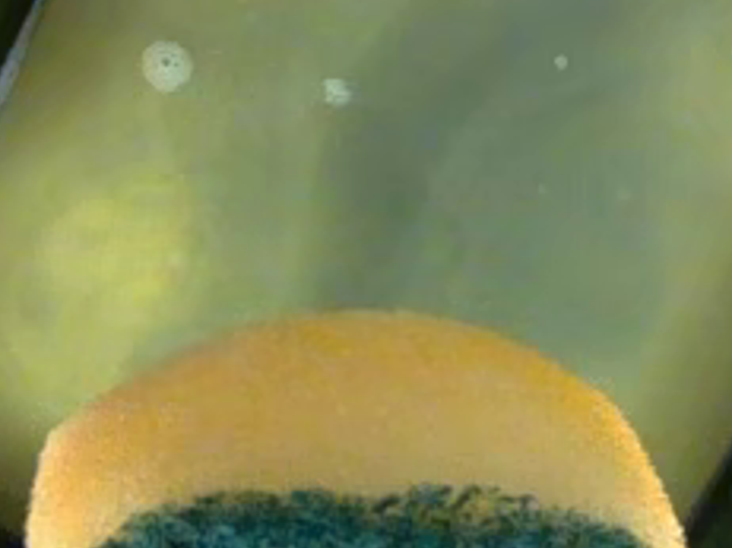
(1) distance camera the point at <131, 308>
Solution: 21.8 centimeters.
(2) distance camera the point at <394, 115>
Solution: 21.6 centimeters.
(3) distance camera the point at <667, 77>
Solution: 21.8 centimeters.
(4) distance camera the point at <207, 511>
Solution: 6.5 centimeters.
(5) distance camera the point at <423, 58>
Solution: 21.6 centimeters.
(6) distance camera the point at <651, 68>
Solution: 21.7 centimeters.
